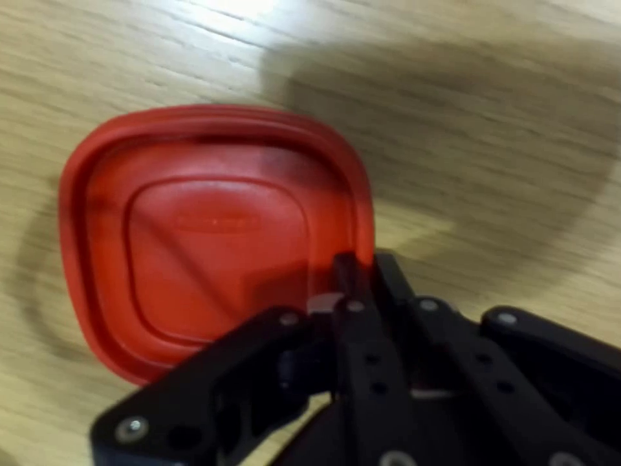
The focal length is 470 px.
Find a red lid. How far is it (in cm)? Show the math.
Position in the image: (217, 193)
Opposite edges: (67, 280), (349, 146)
Apparent size = sqrt((349 - 67)^2 + (280 - 146)^2) = 312 px
Real size ≈ 11.4 cm
Distance from the camera = focal length * real size / apparent size = 470 * 11.4 / 312 = 17.2 cm
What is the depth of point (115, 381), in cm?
20.6
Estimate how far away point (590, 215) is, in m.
0.165
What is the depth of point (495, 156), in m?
0.160
